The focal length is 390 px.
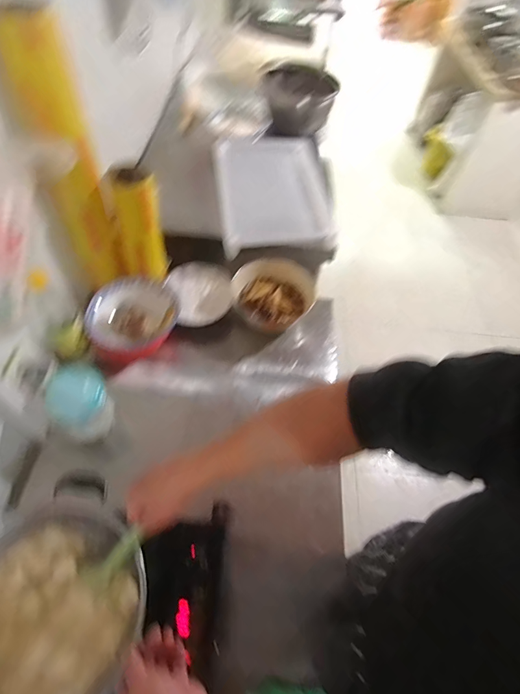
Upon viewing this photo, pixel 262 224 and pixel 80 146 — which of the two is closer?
pixel 80 146

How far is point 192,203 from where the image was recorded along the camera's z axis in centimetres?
137.3

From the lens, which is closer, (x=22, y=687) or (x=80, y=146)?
(x=22, y=687)

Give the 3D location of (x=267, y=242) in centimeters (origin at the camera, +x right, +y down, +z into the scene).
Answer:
(1.9, -27.0, 99.9)

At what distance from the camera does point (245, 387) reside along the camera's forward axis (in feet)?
2.875

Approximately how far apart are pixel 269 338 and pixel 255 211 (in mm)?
395

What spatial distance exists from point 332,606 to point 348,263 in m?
1.856

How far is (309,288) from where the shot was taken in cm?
98.7

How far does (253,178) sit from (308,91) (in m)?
0.447

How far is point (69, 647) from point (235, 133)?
1.245 m

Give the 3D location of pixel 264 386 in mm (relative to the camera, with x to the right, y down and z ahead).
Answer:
(10, 90, 873)

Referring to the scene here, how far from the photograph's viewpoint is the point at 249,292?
0.966 metres

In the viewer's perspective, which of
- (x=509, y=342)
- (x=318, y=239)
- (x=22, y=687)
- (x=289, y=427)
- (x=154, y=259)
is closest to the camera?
(x=289, y=427)

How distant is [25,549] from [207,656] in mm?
304

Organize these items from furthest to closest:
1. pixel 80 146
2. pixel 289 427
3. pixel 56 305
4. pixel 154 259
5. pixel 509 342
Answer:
pixel 509 342 > pixel 154 259 > pixel 56 305 > pixel 80 146 > pixel 289 427

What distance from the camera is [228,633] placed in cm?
58.7

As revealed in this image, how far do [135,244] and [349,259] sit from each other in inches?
62.14

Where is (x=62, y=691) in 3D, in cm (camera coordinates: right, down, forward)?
(-23.2, 40.5, 45.3)

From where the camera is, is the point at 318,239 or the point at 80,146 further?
the point at 318,239

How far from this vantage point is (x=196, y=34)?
56.18 inches

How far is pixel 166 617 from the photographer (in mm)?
545

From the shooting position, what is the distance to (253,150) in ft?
3.832

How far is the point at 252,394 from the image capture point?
87.3 cm
